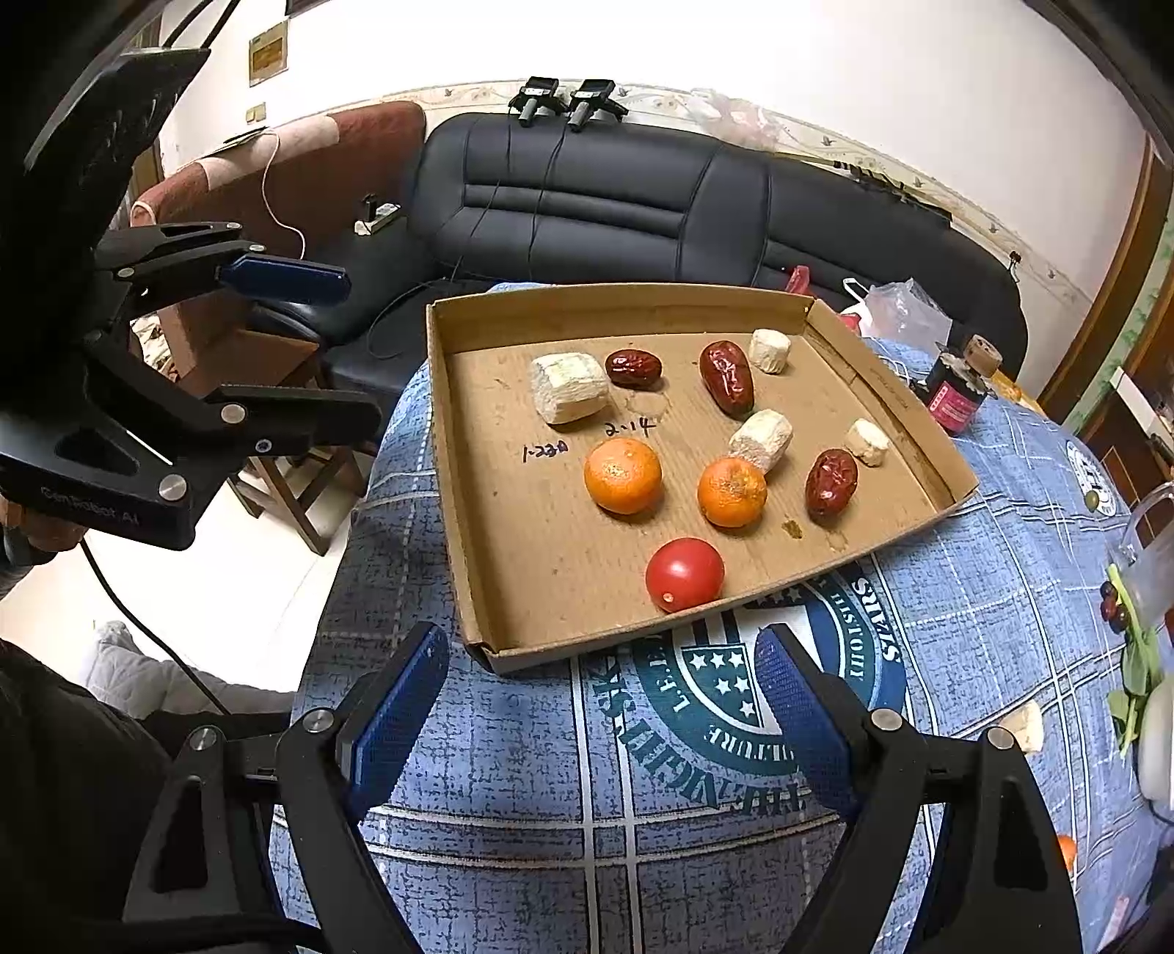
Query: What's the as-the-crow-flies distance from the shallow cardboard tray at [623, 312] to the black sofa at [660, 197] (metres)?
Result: 0.89 m
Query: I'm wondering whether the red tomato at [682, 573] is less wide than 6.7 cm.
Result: yep
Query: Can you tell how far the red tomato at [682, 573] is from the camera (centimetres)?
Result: 16 cm
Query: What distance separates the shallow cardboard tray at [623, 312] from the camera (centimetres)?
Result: 28 cm
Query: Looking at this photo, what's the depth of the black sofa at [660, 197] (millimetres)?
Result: 906 mm
